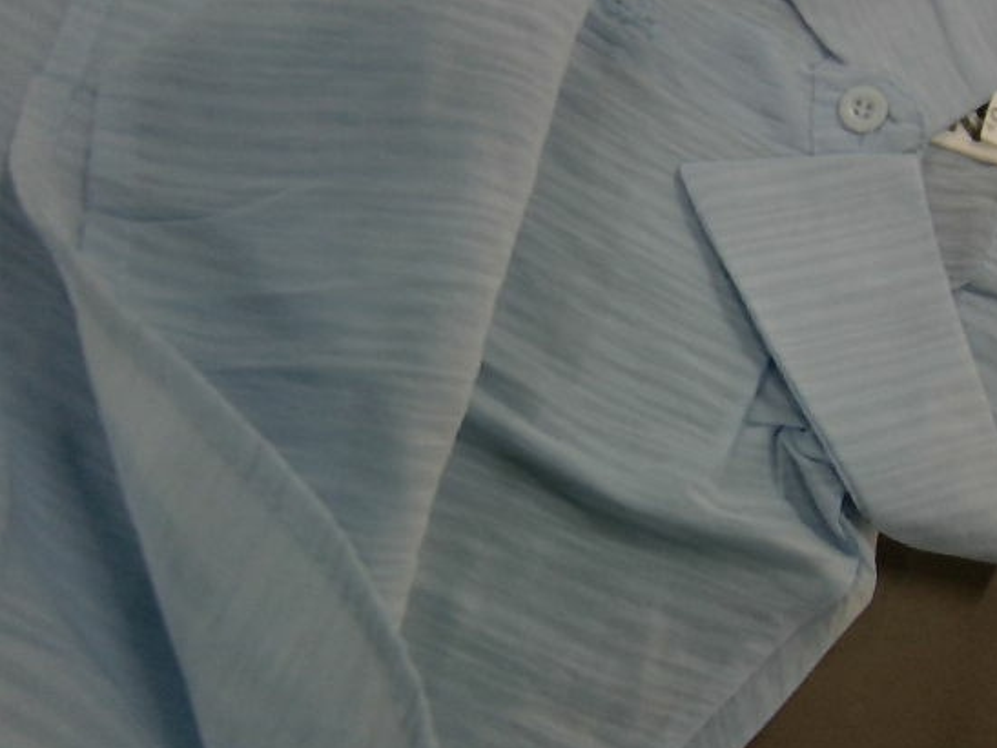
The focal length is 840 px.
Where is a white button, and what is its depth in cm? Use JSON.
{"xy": [863, 108], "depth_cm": 22.1}
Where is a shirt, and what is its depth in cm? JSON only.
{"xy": [485, 323], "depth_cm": 18.9}
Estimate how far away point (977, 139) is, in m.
0.224
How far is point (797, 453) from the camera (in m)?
0.197
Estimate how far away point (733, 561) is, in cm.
18.9
